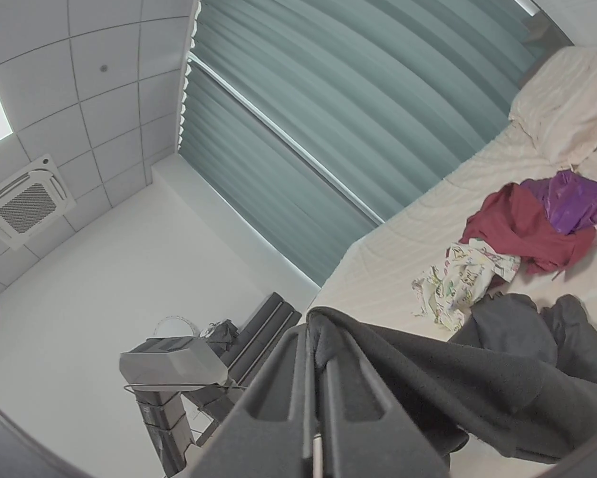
I want to know how far pixel 441,107 is from the camera. In m, please.
About 1.25m
Along the viewing direction, how far away is pixel 103,265? In m, please.
About 2.70m
I'd like to know the distance between pixel 434,12 and pixel 441,107. In m, please.
About 0.58m
Report the depth value at pixel 434,12. In m, please.
About 0.90m
Depth to pixel 114,28, please. In m, please.
About 1.22m
Camera-to-pixel 179,169 range? In m, please.
About 3.25m
